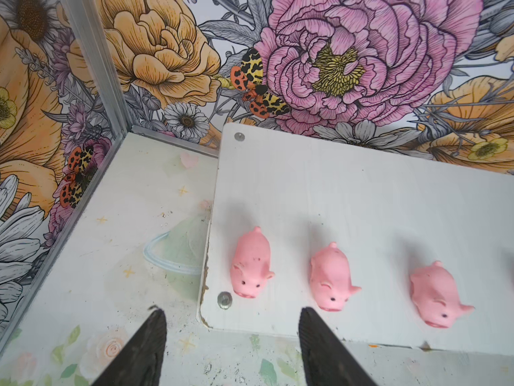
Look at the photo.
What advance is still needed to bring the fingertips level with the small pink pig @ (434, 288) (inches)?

roughly 2.9 inches

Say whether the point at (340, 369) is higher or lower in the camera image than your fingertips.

lower

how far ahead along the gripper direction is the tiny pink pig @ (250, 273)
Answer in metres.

roughly 0.064 metres

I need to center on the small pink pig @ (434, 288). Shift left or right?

right

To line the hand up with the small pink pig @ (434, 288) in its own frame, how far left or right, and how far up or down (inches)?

right 6.7 inches, then down 2.5 inches

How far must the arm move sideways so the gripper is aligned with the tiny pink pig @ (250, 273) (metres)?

right 0.013 metres

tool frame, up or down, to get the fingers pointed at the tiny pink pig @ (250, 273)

down

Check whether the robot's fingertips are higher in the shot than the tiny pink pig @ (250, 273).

no

